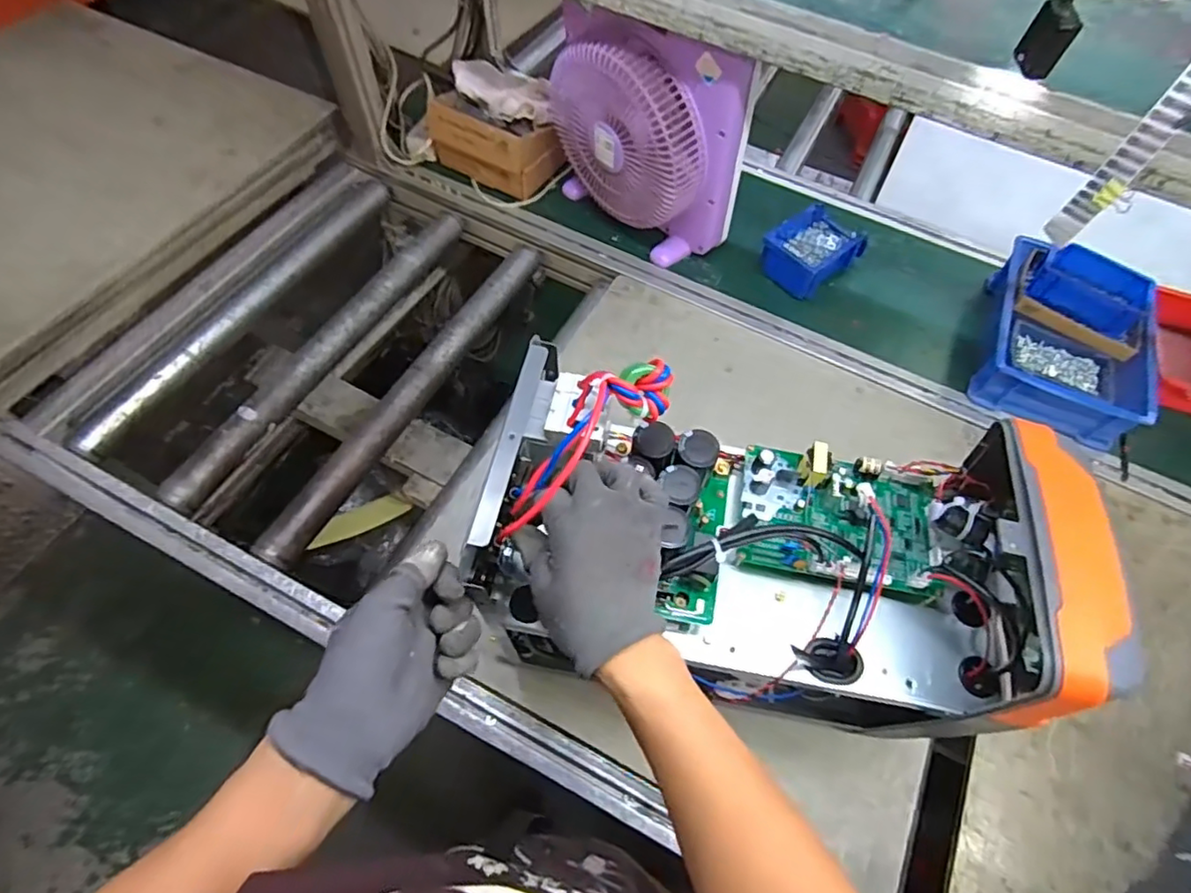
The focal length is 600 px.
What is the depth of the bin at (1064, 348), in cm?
88.4
